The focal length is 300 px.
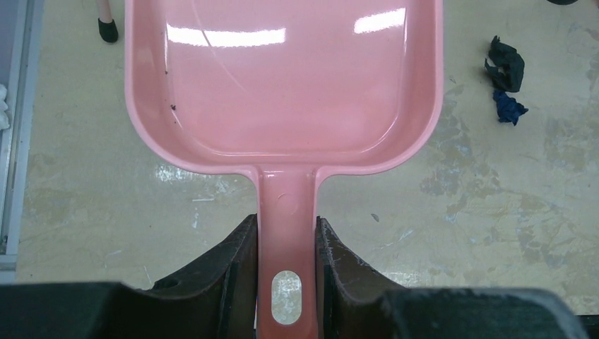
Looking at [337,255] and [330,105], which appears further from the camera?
[330,105]

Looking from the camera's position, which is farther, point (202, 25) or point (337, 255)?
point (202, 25)

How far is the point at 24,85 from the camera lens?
0.371 m

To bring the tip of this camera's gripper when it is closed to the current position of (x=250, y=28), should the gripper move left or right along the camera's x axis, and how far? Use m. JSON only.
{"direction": "left", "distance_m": 0.020}

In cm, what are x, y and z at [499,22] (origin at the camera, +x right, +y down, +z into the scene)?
(30.6, -23.5, 46.9)

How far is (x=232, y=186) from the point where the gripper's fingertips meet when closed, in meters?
0.256

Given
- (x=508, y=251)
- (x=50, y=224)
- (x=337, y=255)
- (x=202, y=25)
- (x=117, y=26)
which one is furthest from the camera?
(x=508, y=251)

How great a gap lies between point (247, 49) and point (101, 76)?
322 millimetres

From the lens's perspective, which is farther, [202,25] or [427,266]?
[427,266]

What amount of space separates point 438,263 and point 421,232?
4.9 cm

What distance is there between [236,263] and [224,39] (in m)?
0.118

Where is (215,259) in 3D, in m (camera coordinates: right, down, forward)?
(-0.027, 0.026, 0.090)

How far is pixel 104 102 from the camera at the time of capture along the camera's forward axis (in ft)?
1.237

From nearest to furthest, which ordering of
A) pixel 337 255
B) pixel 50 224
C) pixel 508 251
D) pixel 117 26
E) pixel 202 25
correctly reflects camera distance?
pixel 337 255
pixel 202 25
pixel 50 224
pixel 117 26
pixel 508 251

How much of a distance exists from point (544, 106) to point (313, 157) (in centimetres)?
49.0

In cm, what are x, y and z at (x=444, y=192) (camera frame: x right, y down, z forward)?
(20.0, 2.9, 43.1)

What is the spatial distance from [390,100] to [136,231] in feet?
1.129

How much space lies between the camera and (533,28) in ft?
1.566

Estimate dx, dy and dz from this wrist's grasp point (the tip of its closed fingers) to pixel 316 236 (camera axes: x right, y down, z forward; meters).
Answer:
(0.013, 0.002, -0.027)

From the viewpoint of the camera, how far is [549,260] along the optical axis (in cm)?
44.5

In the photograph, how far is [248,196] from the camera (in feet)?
1.285

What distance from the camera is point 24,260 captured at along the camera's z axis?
1.146ft

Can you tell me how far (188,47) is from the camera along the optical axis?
15.3 centimetres

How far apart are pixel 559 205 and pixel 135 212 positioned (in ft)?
1.973

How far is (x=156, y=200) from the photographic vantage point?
375 millimetres

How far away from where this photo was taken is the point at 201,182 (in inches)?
15.16

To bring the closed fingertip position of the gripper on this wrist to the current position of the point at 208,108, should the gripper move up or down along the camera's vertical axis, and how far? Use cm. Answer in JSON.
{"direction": "up", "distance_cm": 5.7}
